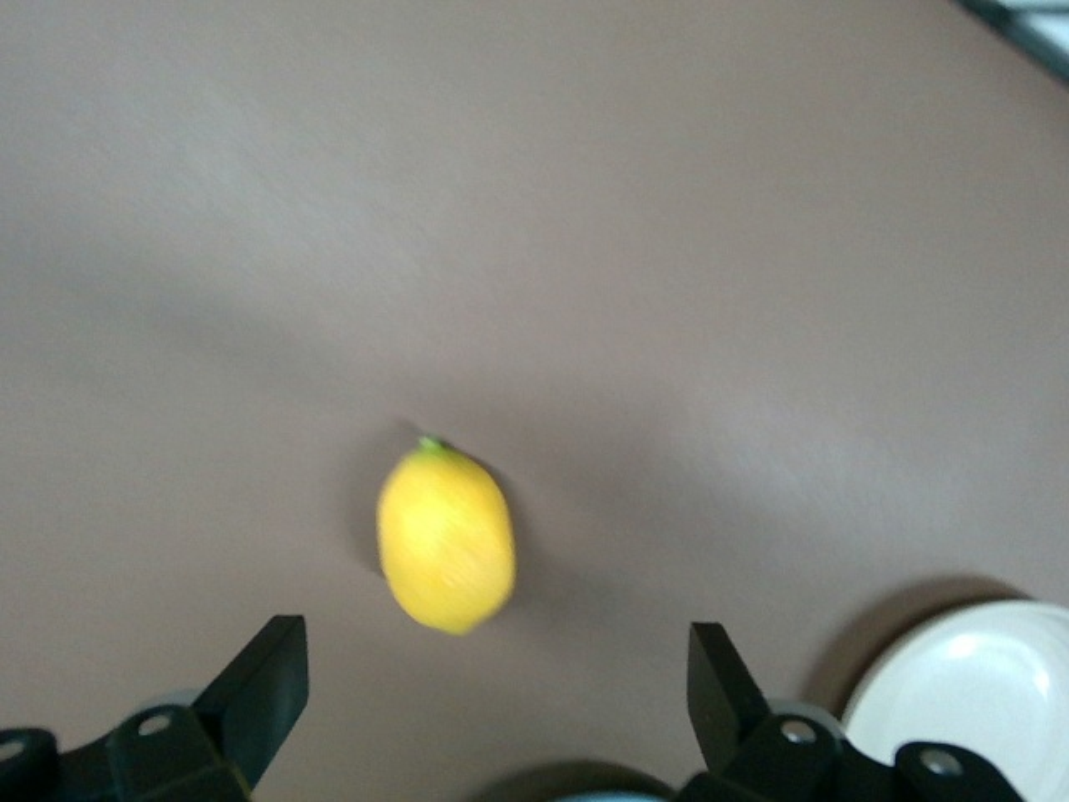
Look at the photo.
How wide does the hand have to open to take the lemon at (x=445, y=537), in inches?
about 2.3 inches
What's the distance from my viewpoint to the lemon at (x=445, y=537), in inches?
about 11.2 inches
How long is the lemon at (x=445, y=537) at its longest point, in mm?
about 90 millimeters
